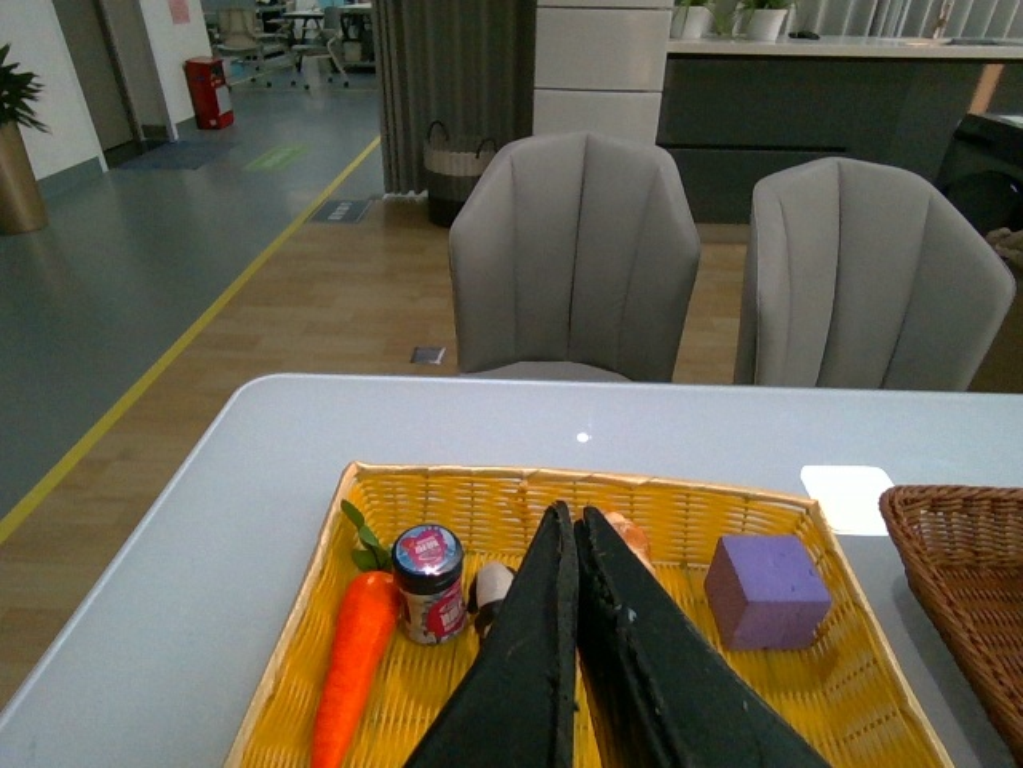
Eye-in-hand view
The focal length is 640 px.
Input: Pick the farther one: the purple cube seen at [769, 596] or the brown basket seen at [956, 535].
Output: The brown basket.
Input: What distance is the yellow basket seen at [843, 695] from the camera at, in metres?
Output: Around 0.412 metres.
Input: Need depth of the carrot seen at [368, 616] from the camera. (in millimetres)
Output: Around 426 millimetres.
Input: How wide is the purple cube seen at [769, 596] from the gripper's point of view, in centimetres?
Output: Around 8.6 centimetres.
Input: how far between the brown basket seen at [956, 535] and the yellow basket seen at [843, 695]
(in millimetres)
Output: Around 198 millimetres.
